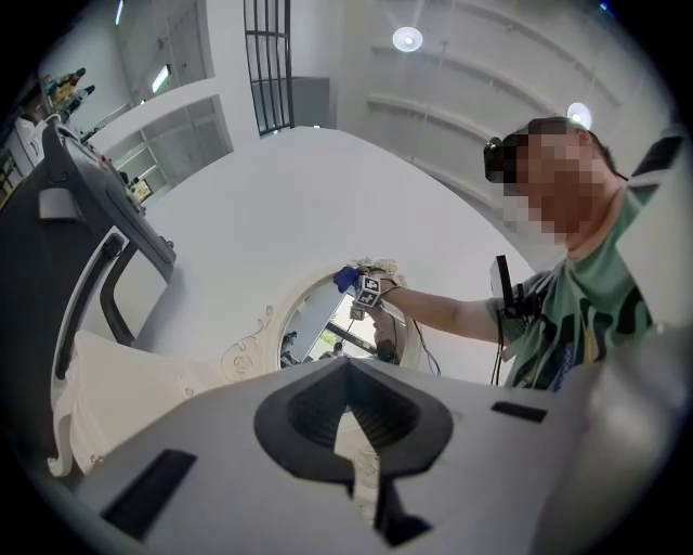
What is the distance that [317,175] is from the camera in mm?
1175

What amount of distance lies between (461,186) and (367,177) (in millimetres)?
4337

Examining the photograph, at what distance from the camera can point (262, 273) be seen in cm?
66.9

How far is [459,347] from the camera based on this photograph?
22.72 inches

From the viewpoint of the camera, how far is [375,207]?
98.5 centimetres

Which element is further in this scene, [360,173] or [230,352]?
[360,173]

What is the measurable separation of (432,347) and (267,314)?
2.136 feet

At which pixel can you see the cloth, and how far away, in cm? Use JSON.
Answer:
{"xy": [344, 280], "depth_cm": 65.9}

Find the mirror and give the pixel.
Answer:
[319,325]

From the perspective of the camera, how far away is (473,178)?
3.44 metres

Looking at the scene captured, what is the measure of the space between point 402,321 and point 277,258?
61.2cm

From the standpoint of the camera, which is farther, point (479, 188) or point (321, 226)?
point (479, 188)

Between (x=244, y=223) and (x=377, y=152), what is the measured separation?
1.66 meters

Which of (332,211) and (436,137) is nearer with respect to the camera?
(332,211)

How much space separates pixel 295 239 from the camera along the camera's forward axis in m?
0.79

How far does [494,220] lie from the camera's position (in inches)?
146.12

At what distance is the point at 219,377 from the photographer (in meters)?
0.44

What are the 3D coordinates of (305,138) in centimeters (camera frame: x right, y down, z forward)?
(-53.3, -186.7, 176.4)

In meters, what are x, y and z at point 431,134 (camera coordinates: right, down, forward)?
(2.303, -3.841, 3.260)
